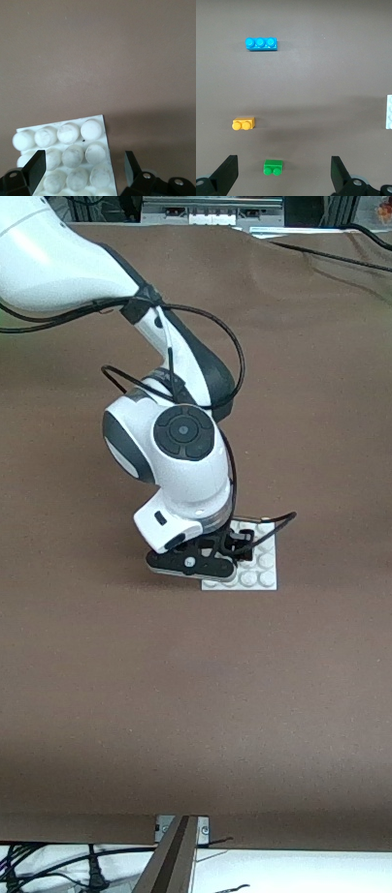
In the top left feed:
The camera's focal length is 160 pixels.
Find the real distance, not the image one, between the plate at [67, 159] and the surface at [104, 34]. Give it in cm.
17.5 cm
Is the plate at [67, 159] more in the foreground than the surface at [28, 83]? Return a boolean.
true
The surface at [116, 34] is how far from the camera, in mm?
218 mm
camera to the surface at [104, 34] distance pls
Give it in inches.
8.6 in
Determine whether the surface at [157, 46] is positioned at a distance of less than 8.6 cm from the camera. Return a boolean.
false
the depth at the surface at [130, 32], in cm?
21.5 cm
